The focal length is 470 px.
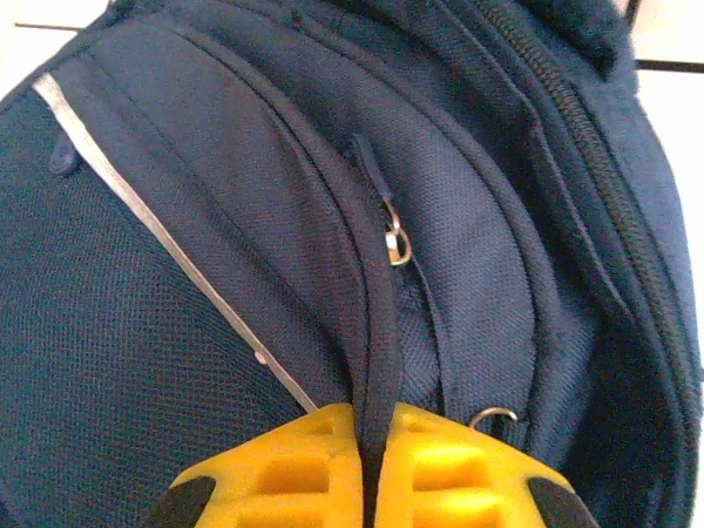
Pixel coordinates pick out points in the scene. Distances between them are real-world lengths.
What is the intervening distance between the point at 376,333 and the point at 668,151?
134 mm

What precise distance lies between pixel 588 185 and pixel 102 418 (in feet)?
0.473

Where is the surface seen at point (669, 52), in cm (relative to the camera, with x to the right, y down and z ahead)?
(11.1, -7.4, 16.0)

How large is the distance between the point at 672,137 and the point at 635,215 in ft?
0.276

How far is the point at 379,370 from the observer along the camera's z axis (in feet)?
0.270

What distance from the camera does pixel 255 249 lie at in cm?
11.7

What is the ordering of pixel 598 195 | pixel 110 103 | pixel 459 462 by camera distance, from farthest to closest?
pixel 110 103, pixel 598 195, pixel 459 462

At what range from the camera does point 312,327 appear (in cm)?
10.6

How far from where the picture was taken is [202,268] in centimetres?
11.9

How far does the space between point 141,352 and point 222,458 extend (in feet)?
0.247

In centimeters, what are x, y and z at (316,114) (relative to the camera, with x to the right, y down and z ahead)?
(-1.0, -4.0, 12.4)

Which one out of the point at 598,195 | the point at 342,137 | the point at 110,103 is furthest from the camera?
the point at 110,103

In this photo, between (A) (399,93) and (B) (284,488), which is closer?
(B) (284,488)

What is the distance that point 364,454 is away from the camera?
74mm

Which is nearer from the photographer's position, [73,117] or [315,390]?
[315,390]

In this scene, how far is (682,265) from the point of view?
100 mm

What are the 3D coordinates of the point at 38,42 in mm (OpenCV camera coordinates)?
(-221, -156, 323)

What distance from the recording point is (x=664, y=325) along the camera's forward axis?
93 mm

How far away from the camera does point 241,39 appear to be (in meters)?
0.139

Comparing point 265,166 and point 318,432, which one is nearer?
point 318,432

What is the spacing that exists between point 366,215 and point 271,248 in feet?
0.094

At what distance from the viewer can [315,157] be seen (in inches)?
4.40

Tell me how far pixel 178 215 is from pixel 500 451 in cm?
9.8
